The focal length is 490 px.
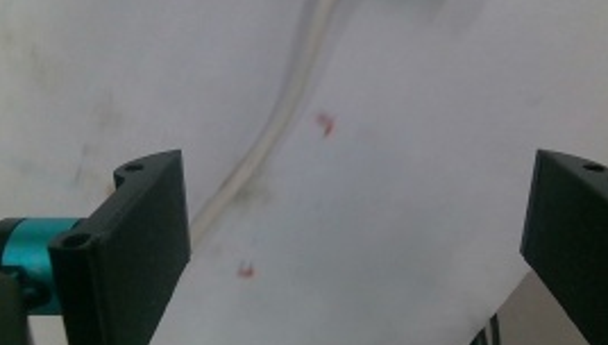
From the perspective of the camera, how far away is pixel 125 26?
8.85 inches

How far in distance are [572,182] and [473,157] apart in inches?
6.22

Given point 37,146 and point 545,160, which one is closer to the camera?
point 545,160

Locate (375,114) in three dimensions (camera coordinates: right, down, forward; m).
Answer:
(0.035, -0.028, 0.240)

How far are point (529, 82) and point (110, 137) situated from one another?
206 mm

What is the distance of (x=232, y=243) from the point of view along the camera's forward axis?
0.27 metres

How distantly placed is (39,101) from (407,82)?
0.578ft

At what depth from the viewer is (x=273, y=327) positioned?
292 mm

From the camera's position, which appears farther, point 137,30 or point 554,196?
point 137,30

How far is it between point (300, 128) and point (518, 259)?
144 mm

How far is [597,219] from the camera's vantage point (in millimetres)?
87

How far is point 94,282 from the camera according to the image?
0.07 metres

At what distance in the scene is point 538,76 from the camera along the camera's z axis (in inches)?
9.16

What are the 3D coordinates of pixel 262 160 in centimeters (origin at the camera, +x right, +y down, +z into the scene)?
(-2.1, -0.6, 24.7)

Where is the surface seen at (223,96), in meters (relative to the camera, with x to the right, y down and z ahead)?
(-0.038, -0.036, 0.237)

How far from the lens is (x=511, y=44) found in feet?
0.74

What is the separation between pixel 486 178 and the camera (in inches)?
9.96

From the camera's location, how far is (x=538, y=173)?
116mm

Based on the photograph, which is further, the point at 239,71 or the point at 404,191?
the point at 404,191

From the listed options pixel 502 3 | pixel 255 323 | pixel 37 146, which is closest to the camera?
pixel 502 3

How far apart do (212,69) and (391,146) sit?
95 millimetres

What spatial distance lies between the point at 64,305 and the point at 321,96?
0.18 meters

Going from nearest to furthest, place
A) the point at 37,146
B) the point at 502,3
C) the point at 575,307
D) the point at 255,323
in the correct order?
the point at 575,307 < the point at 502,3 < the point at 37,146 < the point at 255,323
